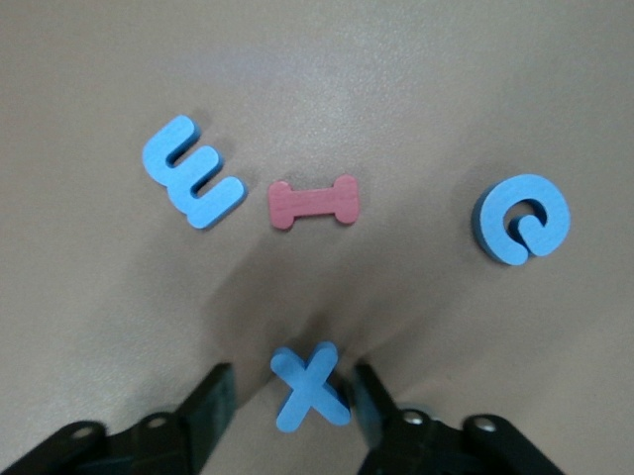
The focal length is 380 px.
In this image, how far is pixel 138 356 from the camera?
14.7 centimetres

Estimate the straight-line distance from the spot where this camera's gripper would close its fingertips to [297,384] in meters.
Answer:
0.025

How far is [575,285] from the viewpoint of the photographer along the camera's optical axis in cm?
14.3

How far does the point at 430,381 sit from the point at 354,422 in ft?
0.110

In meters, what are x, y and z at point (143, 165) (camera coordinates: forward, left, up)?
(0.140, 0.065, 0.027)

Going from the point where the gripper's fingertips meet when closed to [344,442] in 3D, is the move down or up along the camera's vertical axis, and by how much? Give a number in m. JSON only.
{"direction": "down", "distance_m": 0.021}

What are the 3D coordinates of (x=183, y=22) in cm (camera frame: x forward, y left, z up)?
(13.5, 4.8, 7.7)

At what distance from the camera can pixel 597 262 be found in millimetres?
142

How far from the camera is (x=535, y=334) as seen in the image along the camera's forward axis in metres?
0.145

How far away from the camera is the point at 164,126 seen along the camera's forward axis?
0.133 meters

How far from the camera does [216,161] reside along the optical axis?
0.439 feet

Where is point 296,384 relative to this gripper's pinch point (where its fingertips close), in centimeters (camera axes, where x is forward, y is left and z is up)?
(-2.4, -0.3, 0.7)

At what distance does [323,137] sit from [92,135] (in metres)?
0.084

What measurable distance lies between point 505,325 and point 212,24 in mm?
154

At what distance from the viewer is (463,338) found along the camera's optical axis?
14.5cm

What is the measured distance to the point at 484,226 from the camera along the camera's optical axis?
5.33 inches

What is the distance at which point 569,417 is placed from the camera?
148mm

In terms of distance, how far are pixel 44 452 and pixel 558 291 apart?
0.171 metres

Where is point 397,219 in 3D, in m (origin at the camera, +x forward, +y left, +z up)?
(0.141, -0.029, 0.007)

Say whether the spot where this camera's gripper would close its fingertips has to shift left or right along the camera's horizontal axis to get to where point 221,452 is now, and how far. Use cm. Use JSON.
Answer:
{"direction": "left", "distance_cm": 2.8}

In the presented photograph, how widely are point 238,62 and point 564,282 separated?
0.476ft

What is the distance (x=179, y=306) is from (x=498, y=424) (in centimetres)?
11.3
